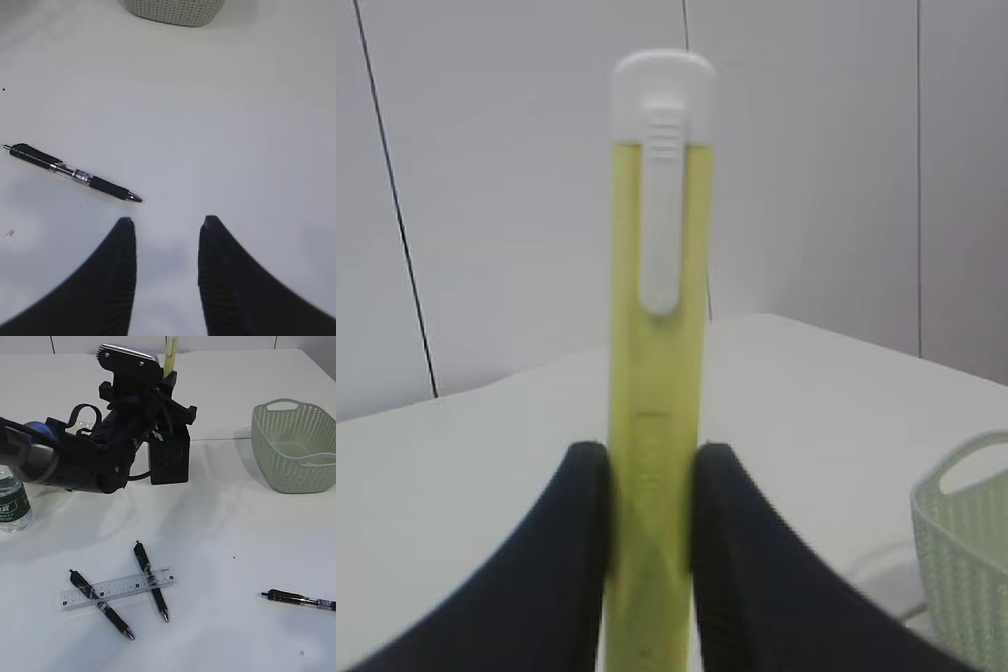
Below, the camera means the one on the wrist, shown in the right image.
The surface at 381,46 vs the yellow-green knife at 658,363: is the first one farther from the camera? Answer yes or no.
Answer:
Yes.
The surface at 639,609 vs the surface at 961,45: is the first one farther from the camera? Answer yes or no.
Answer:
No.
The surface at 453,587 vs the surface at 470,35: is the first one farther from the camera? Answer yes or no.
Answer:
No.
